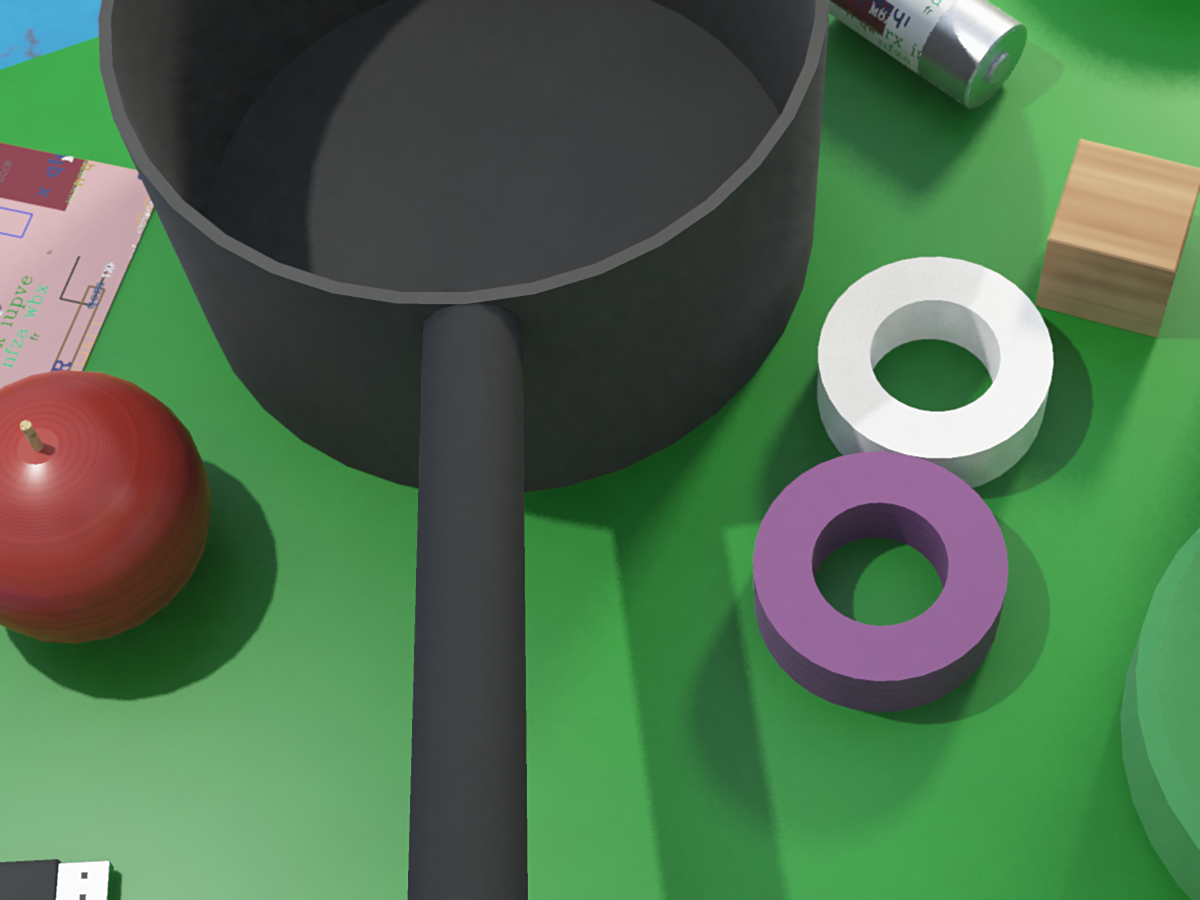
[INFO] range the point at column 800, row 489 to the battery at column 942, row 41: 136 millimeters
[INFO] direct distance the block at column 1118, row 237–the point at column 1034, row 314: 27 millimeters
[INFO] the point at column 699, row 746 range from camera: 558 millimeters
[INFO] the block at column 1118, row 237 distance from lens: 580 millimeters
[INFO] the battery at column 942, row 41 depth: 622 millimeters
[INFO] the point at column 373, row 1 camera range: 662 millimeters
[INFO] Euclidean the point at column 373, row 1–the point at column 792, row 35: 130 millimeters
